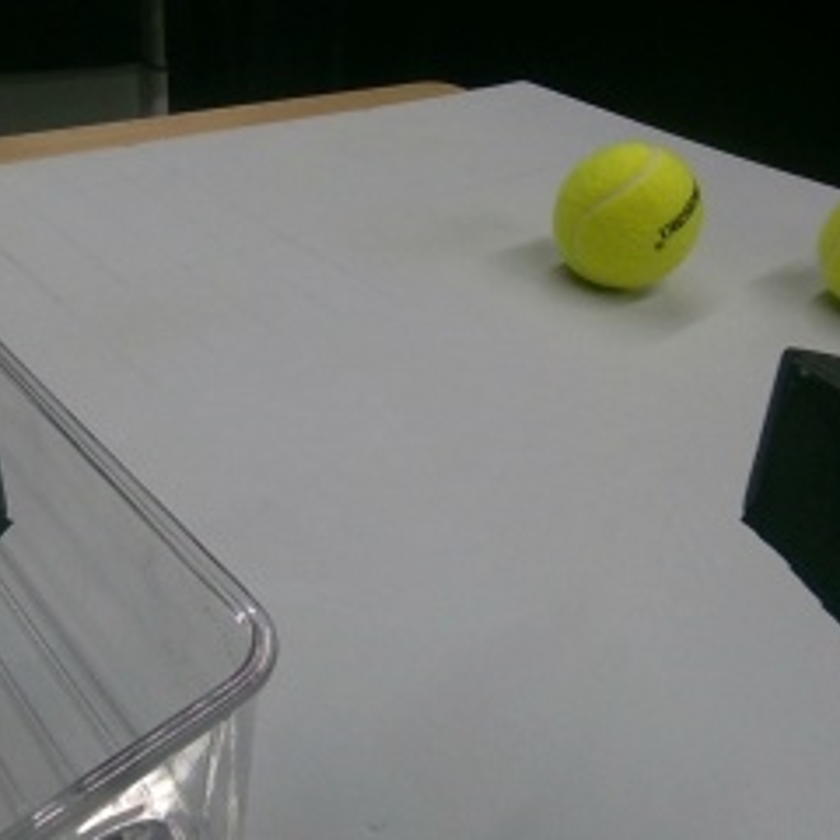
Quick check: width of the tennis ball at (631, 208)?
about 0.064 meters
